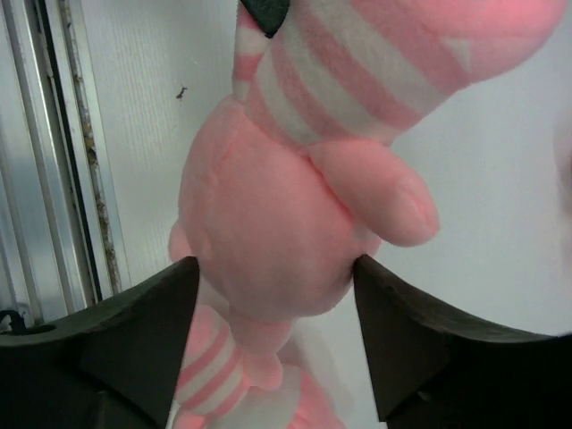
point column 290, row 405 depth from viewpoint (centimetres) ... 26
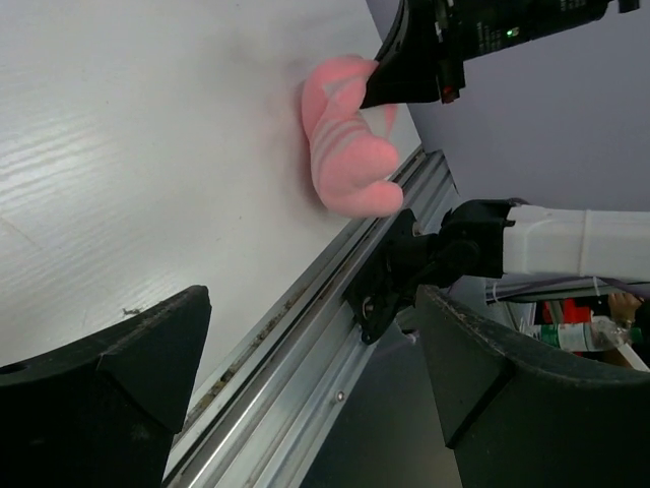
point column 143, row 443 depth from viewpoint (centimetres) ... 10
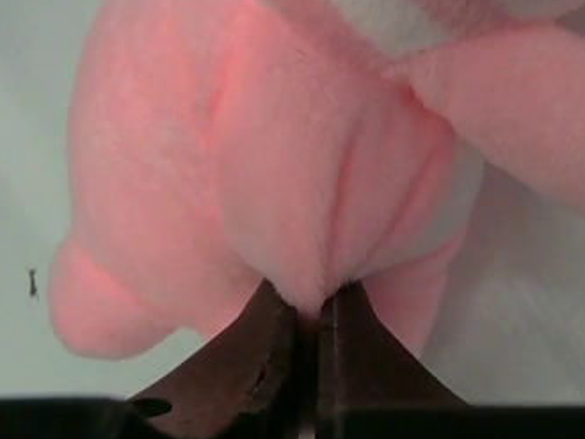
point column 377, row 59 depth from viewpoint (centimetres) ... 11
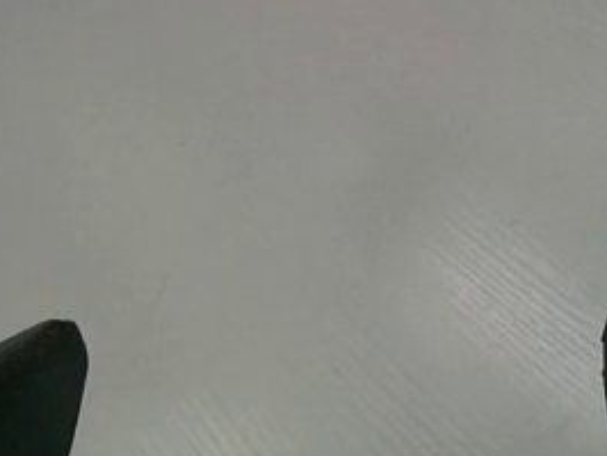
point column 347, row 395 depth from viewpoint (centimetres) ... 37
